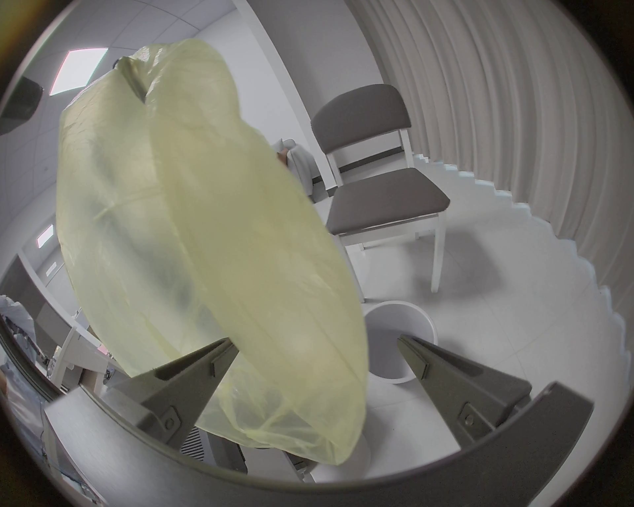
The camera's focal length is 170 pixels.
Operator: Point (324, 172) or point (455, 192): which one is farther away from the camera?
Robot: point (324, 172)
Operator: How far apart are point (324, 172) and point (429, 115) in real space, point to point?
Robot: roughly 122.8 cm
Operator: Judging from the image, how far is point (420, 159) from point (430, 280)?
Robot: roughly 184.9 cm
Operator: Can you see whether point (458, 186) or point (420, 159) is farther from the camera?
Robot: point (420, 159)
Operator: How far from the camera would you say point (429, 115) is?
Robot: roughly 117.8 cm
